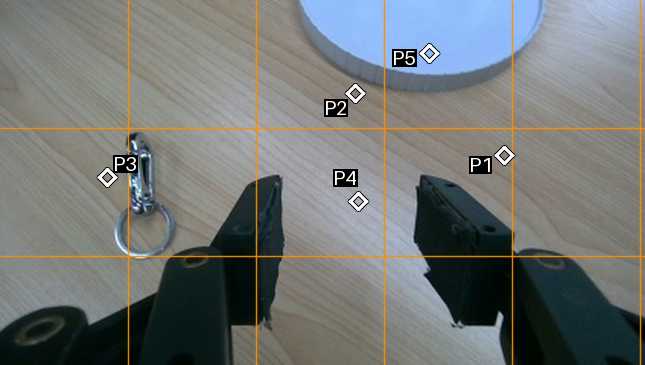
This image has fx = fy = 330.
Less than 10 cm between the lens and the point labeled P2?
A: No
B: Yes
A

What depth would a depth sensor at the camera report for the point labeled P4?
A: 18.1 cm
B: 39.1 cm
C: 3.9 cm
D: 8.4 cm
A

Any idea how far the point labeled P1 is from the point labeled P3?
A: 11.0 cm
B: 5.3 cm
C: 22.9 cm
C

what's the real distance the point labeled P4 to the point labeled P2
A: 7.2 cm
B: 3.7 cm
A

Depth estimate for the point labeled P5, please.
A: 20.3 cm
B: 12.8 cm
A

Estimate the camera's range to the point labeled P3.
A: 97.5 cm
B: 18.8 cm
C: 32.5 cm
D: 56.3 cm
B

